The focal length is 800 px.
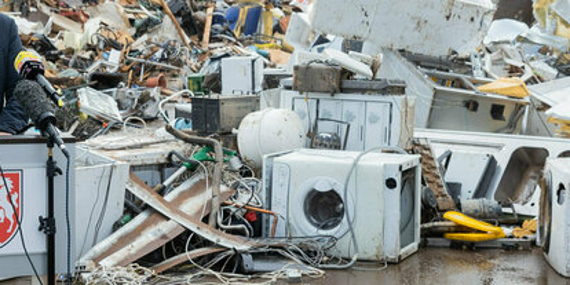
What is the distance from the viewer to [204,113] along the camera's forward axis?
26.1 feet

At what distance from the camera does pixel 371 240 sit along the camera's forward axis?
6.22 meters

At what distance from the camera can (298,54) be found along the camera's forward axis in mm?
8300

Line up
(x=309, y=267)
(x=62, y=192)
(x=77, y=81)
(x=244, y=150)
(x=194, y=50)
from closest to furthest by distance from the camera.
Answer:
(x=62, y=192) < (x=309, y=267) < (x=244, y=150) < (x=77, y=81) < (x=194, y=50)

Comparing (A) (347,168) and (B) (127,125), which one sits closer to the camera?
(A) (347,168)

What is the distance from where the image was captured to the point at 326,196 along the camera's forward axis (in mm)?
6313

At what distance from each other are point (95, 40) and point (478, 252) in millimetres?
8454

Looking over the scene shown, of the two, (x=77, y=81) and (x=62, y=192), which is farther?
(x=77, y=81)

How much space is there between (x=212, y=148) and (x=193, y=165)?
0.23 metres

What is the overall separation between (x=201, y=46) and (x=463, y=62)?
257 inches

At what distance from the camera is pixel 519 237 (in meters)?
7.06

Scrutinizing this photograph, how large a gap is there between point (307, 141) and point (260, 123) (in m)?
0.51

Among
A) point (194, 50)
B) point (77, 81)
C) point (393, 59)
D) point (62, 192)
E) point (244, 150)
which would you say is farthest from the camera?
point (194, 50)

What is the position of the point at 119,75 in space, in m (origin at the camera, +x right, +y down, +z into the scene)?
(-2.47, -1.01, 11.88)

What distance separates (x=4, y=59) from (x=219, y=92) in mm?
6430

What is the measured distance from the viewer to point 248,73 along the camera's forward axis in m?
9.36

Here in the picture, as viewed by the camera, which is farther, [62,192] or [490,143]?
[490,143]

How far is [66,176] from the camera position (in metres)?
2.79

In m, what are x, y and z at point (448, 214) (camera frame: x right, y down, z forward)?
(1.42, 0.62, 7.03)

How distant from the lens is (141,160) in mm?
7131

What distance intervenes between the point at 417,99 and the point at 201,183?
10.1 feet

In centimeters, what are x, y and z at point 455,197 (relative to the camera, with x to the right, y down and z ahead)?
(164, 53, 776)

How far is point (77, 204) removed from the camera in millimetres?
5866
